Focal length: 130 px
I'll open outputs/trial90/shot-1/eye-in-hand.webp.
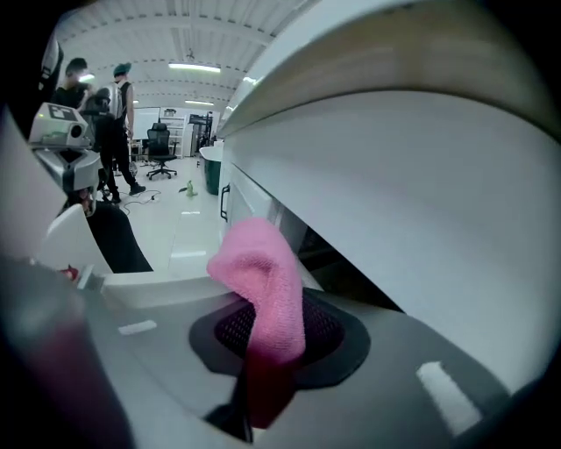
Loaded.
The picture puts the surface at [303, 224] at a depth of 18.5 cm.
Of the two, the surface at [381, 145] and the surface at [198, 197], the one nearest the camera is the surface at [381, 145].
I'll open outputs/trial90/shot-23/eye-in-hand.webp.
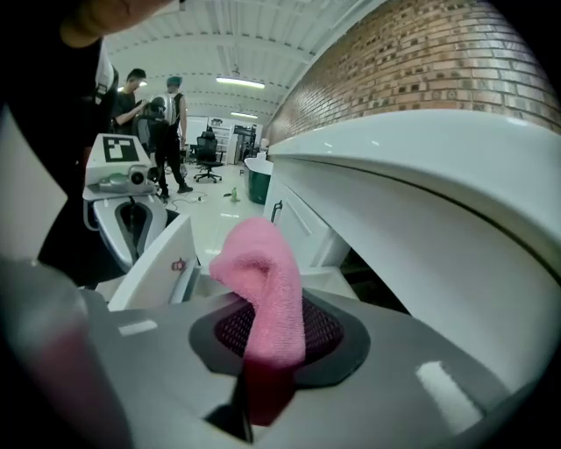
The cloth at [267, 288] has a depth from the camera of 7.0 cm.
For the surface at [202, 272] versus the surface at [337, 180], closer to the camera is the surface at [202, 272].
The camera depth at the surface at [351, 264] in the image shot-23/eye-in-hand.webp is 28.5 cm.
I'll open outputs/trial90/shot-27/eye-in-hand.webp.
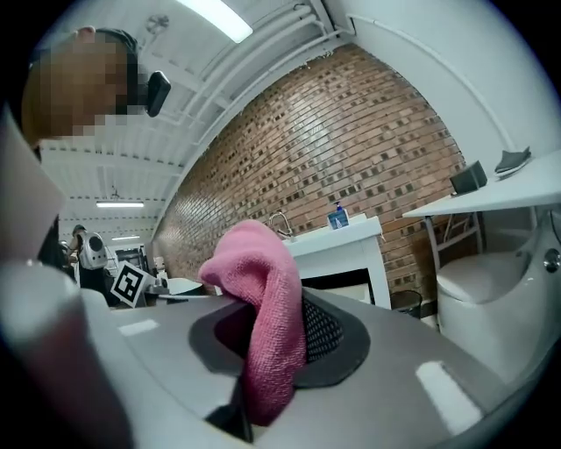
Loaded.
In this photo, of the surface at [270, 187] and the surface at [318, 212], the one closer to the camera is the surface at [318, 212].
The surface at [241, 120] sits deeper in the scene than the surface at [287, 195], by 27.7 cm.
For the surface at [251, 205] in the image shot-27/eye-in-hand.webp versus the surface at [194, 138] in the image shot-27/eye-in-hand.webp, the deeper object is the surface at [194, 138] in the image shot-27/eye-in-hand.webp.
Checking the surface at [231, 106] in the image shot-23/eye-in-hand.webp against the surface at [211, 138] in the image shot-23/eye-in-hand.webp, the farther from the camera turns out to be the surface at [231, 106] in the image shot-23/eye-in-hand.webp.
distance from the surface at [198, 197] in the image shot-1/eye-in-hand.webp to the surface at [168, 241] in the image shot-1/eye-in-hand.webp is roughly 89.0 cm
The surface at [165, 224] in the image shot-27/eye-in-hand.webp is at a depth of 309.6 cm.
